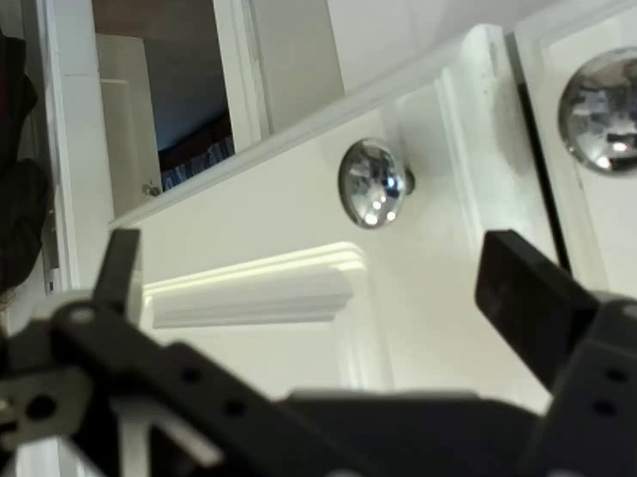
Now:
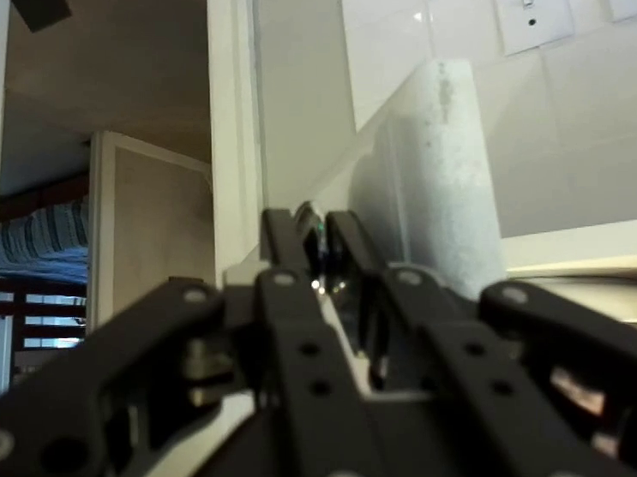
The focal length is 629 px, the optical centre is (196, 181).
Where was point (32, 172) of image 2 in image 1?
[198, 110]
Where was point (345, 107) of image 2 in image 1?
[321, 1]
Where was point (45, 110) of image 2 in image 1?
[186, 48]
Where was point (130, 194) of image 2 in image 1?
hidden
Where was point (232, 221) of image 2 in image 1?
[243, 136]
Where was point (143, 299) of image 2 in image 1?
on the gripper
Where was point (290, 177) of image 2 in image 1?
[285, 88]
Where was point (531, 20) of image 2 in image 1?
out of view
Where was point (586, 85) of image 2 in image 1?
out of view
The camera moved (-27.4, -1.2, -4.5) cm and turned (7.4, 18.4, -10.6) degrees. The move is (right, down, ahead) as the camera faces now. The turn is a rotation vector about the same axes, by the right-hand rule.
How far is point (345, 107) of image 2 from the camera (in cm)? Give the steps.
In image 1: (321, 1)
Lens distortion: small
With the camera's turn undone = (321, 1) rotated by (-7.4, -18.4, 10.6) degrees = (140, 95)
Shift in x = 140 - 345 = -205 px
Pixels from centre = 140 - 196 = -56 px
Depth = (focal length * move right - pixels from centre * move ahead) / shift = (629 * (-27.4) - (-56) * (-4.5)) / (-205) = (-17234.6 - 252) / (-205) = -17486.6 / (-205) = 85.3 cm
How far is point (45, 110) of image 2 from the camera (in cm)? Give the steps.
In image 1: (186, 48)
Lens distortion: small
With the camera's turn undone = (186, 48) rotated by (-7.4, -18.4, 10.6) degrees = (-3, 108)
Shift in x = -3 - 45 = -48 px
Pixels from centre = -3 - 196 = -199 px
Depth = (focal length * move right - pixels from centre * move ahead) / shift = (629 * (-27.4) - (-199) * (-4.5)) / (-48) = (-17234.6 - 895.5) / (-48) = -18130.1 / (-48) = 377.7 cm
